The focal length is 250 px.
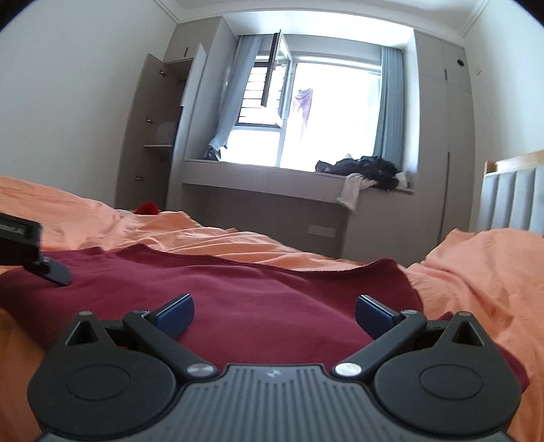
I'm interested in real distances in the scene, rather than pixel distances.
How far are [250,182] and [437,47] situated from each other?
2.156m

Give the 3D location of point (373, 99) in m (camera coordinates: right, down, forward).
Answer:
(1.011, -1.438, 2.217)

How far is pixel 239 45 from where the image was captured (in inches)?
85.98

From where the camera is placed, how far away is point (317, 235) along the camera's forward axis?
2.355 metres

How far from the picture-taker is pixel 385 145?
2.081 m

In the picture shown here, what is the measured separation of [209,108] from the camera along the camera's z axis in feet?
7.007

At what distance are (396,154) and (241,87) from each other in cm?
165.2

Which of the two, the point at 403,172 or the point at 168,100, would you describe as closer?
the point at 403,172

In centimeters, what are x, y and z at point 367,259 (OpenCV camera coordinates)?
(67.3, 16.9, 178.0)

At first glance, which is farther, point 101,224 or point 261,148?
point 261,148

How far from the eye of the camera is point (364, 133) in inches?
89.32

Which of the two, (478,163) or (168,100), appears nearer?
(478,163)

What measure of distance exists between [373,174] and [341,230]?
666 millimetres

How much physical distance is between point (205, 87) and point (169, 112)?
53.5 cm

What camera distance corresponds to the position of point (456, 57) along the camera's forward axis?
4.622ft

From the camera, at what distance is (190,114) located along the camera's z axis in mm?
1865

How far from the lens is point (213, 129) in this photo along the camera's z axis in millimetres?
2297
